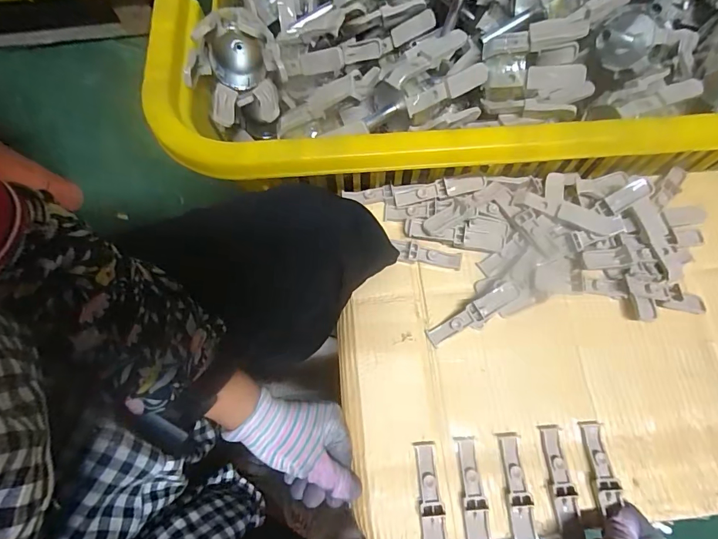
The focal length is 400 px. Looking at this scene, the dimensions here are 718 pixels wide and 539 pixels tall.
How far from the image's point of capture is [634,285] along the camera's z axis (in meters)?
0.39

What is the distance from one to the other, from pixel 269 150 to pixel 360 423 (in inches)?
10.38

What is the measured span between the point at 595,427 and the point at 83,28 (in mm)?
1132

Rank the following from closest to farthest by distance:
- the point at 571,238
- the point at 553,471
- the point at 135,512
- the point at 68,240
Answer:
1. the point at 68,240
2. the point at 135,512
3. the point at 553,471
4. the point at 571,238

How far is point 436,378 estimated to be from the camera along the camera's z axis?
39.2cm

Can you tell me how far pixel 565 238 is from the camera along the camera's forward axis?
415 millimetres

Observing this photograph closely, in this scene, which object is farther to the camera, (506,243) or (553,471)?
(506,243)

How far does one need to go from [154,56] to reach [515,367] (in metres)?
0.46

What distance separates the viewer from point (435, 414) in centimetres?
38.1

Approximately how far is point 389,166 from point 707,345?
37.7cm

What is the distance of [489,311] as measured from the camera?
38.6cm

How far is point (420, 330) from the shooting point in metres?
0.41

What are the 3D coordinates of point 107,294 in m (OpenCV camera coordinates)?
(-0.182, 0.019, 0.298)

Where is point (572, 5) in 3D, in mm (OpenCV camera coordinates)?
(233, -287, 429)

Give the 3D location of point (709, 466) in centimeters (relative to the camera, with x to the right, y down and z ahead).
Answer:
(32.5, 18.2, 35.8)

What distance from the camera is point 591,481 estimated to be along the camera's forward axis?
1.163 feet

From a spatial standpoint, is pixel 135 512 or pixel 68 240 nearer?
pixel 68 240

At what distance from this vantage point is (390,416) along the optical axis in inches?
15.09

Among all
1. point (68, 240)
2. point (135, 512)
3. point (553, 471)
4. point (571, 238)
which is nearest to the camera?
point (68, 240)

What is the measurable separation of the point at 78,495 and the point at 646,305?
0.51 meters

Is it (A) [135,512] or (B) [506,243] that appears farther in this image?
(B) [506,243]

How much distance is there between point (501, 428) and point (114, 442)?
325mm

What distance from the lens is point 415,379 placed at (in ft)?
1.29
